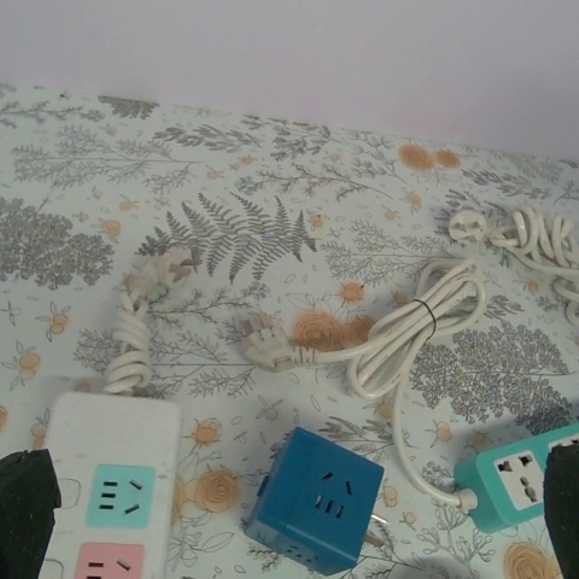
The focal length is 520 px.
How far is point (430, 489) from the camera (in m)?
0.358
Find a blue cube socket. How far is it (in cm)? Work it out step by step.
Position in the image: (321, 481)
Opposite edges: (265, 477), (367, 528)
Size in pixels = sqrt((367 - 265)^2 + (528 - 477)^2) = 114 px
Real size ≈ 6.3 cm
Distance from the camera = focal length * real size / size in pixels = 520 * 6.3 / 114 = 28.7 cm
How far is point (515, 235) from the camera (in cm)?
50.9
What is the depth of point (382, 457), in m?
0.376
